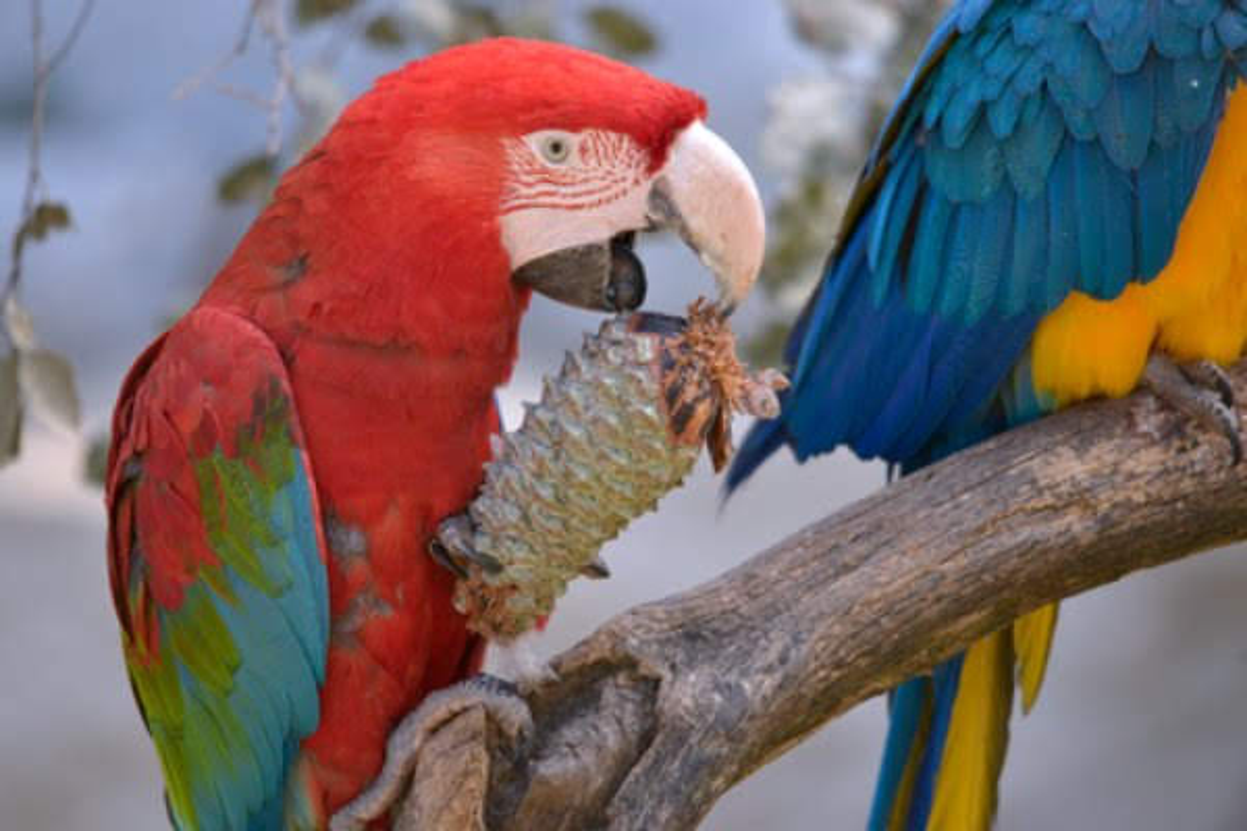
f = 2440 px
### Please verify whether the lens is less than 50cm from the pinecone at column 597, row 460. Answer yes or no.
No.

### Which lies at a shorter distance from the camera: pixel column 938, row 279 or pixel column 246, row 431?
pixel column 246, row 431

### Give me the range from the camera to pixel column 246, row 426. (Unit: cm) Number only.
79.6

